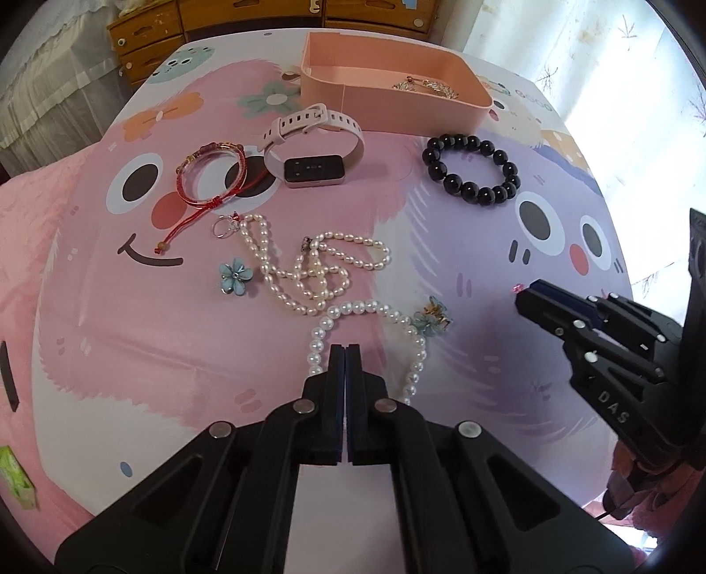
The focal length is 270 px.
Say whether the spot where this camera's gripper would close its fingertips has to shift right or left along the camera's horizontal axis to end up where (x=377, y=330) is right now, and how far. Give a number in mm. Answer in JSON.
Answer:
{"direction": "right", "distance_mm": 19}

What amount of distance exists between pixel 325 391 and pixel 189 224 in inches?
6.15

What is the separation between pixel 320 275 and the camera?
0.532 feet

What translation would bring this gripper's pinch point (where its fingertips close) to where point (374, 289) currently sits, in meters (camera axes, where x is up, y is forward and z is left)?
(0.027, 0.036, -0.018)

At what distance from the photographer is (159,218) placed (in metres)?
0.170

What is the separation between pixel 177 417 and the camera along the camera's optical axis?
0.129 m

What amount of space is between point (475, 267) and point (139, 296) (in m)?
0.241

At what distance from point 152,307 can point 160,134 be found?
0.183m

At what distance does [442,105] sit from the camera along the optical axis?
7.07 inches

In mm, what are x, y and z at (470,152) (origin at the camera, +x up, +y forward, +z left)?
(118, 218, -118)

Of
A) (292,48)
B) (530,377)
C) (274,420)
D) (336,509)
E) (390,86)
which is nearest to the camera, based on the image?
(274,420)

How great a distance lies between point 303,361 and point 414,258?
9.6 centimetres

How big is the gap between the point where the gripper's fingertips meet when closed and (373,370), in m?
0.032

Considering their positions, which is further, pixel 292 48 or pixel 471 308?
pixel 292 48

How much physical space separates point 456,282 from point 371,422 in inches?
5.03

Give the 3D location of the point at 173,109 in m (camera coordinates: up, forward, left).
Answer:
(0.188, 0.214, 0.193)

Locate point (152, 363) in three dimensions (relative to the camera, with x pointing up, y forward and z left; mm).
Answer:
(-56, 137, 126)

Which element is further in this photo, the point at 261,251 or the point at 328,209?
the point at 328,209

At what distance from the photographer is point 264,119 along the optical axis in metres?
0.209

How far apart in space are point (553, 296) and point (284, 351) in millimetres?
174

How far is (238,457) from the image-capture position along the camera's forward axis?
0.183 feet

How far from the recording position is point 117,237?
0.162m

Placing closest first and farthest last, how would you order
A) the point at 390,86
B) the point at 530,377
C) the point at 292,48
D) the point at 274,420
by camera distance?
1. the point at 274,420
2. the point at 530,377
3. the point at 390,86
4. the point at 292,48

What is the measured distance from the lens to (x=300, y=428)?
6.8 cm

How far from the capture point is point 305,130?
0.450 feet

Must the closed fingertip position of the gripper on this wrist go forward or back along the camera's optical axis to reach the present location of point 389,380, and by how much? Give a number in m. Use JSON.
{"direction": "forward", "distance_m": 0.019}
